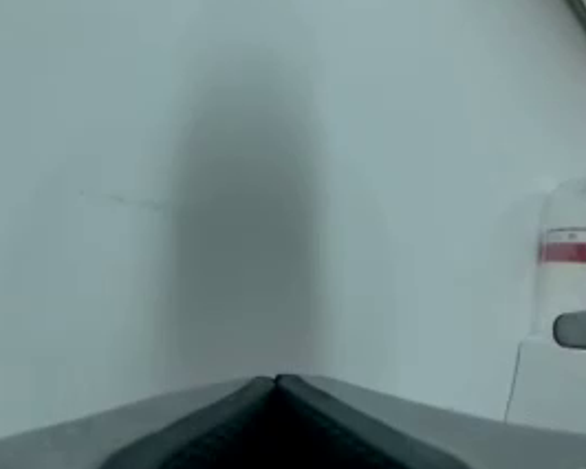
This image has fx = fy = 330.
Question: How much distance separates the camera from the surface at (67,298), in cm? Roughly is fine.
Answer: 34 cm.

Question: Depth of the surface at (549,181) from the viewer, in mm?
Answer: 977 mm.

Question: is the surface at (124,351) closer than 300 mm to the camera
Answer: No.

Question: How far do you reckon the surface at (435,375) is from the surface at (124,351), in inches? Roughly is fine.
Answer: 24 in.

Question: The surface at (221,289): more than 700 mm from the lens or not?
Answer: No.

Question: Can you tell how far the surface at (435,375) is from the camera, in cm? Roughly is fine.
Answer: 67 cm.

